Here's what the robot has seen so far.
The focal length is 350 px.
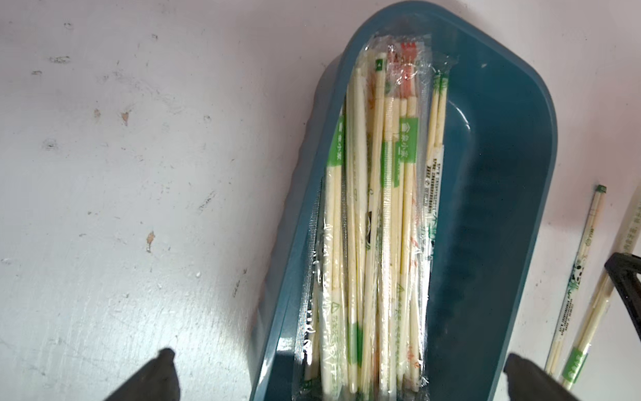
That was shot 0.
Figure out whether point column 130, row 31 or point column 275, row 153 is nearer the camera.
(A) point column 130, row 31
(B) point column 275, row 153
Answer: A
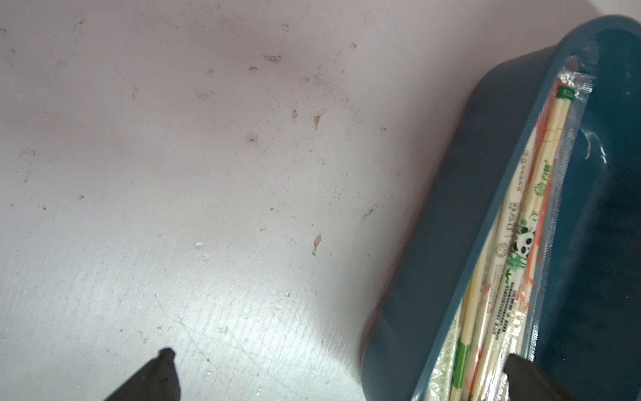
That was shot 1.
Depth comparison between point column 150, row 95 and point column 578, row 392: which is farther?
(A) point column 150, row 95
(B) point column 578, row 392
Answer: B
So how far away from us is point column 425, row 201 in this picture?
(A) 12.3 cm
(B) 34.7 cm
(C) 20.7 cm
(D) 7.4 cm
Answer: C
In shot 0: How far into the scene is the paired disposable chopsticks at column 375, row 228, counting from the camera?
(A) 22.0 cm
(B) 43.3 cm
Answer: A
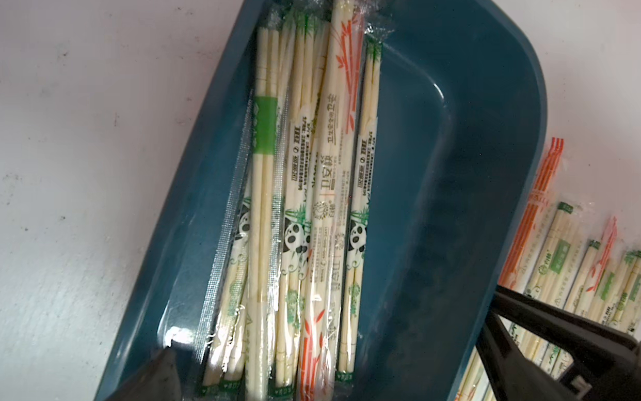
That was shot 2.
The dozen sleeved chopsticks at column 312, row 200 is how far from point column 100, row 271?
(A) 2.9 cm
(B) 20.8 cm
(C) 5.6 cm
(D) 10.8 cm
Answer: D
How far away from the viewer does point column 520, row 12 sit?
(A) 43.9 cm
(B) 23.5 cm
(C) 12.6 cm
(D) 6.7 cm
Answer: B
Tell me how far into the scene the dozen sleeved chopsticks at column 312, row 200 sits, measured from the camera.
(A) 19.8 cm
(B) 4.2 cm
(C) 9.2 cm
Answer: A
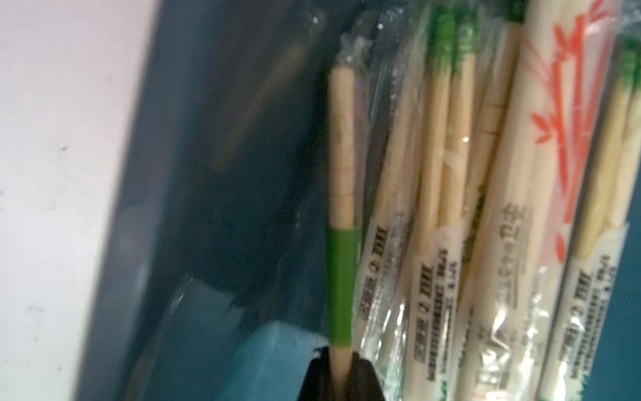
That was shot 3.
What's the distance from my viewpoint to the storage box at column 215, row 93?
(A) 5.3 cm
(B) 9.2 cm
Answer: B
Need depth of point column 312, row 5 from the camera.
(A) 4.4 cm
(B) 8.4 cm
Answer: B
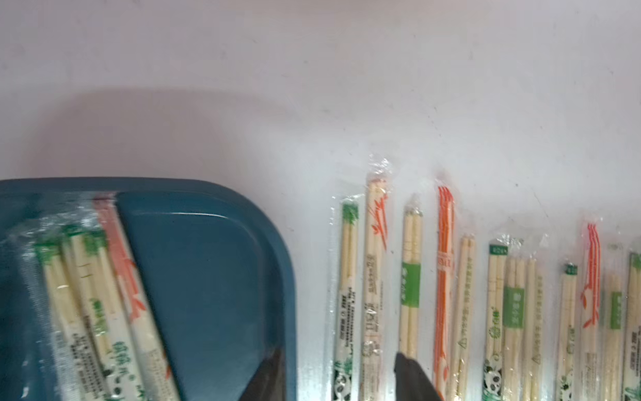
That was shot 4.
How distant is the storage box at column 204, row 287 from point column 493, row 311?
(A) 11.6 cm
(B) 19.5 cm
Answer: B
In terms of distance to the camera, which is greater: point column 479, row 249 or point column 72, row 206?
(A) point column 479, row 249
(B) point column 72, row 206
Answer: A
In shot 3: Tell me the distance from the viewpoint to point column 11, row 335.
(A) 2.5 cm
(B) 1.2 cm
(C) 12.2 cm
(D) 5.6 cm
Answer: C
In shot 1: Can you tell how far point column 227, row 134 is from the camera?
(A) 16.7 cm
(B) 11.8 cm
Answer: A
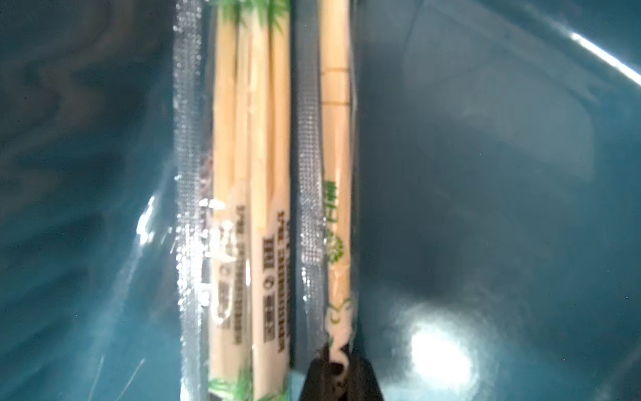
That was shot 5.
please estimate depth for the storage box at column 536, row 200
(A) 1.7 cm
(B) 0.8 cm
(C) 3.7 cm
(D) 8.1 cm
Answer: D
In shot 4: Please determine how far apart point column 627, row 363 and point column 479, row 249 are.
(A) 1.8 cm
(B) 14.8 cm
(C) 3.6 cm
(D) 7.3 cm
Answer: B
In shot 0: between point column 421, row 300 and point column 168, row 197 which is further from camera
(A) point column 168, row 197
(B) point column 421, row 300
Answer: B
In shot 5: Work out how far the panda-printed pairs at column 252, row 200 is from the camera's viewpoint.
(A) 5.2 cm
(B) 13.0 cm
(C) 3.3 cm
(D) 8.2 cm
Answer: D
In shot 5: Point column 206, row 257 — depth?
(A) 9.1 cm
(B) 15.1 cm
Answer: A
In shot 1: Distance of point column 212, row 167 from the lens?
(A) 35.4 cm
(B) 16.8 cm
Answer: B
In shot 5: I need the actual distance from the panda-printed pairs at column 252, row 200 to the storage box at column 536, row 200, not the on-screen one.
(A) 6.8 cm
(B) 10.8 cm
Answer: A
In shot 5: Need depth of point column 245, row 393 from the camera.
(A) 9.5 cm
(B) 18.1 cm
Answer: A
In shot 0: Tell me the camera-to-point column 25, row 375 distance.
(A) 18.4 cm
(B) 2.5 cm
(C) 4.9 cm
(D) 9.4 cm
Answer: A
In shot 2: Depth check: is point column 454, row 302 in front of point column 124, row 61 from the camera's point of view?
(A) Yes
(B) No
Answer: B
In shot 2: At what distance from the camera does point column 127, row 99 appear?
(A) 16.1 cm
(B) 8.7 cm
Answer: A
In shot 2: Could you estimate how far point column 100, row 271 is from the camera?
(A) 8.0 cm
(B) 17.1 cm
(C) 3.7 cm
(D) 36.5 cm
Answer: B
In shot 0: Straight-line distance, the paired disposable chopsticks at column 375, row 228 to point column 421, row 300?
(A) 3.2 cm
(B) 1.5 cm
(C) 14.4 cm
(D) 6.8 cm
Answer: D
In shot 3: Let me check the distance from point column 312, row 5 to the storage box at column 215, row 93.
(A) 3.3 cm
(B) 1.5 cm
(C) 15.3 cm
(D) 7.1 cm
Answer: A
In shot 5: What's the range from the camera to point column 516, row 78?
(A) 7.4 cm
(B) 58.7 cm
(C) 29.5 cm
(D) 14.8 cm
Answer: A
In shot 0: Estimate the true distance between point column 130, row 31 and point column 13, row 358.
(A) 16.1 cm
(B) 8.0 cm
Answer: A
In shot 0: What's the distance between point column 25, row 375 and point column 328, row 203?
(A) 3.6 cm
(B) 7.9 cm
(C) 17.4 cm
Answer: C
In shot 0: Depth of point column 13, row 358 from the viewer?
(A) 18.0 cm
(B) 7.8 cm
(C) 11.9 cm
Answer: A
